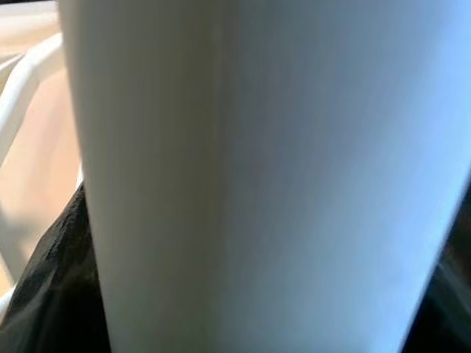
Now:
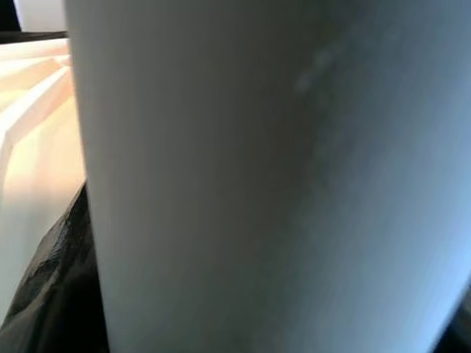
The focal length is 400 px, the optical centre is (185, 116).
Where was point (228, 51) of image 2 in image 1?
out of view
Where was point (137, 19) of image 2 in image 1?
out of view
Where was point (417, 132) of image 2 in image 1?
out of view
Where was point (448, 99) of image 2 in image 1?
out of view
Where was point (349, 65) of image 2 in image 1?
out of view
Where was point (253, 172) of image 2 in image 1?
out of view
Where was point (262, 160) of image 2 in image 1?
out of view
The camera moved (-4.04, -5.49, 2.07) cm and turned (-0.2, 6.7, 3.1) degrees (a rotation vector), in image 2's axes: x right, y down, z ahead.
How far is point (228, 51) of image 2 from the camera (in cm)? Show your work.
Match in image 1: out of view, so can't triangulate
Estimated depth ≈ 4.9 cm
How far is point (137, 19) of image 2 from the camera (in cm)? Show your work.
Match in image 1: out of view, so can't triangulate
Estimated depth ≈ 5.2 cm
